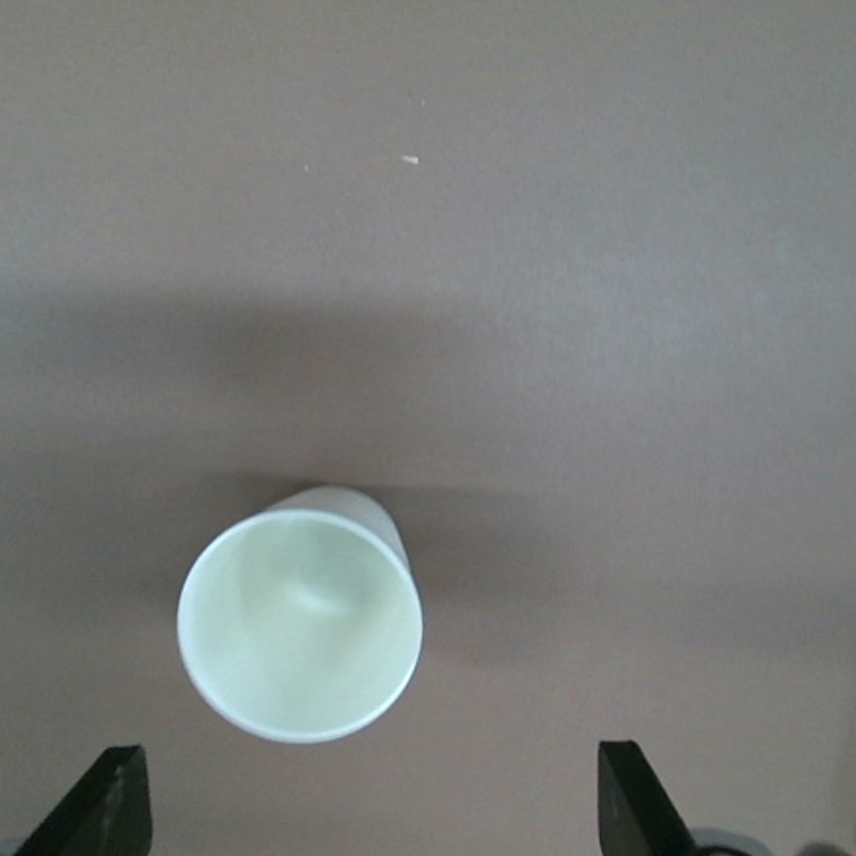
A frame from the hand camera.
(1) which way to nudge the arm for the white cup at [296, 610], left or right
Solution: left
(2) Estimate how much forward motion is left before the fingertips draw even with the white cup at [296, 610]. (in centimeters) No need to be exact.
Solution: 15
